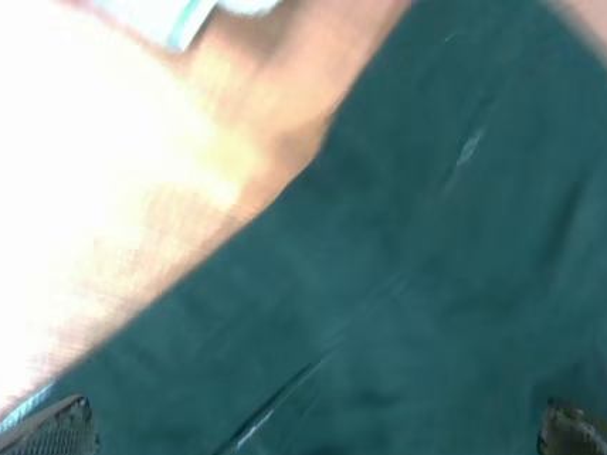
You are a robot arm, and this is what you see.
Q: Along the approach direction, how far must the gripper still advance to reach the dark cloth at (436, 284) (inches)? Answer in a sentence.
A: Depth-wise, along the approach, the dark cloth at (436, 284) lies in front of the fingers by 8.7 in.
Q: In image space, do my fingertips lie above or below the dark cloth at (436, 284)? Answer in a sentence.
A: In the photo, the fingertips are below the dark cloth at (436, 284).
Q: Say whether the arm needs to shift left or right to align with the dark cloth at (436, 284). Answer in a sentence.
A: In this image, the dark cloth at (436, 284) sits on the gripper's right.
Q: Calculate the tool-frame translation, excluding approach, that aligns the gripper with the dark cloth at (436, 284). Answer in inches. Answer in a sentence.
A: It's 3.3 in right and 3.7 in down in the gripper's frame.
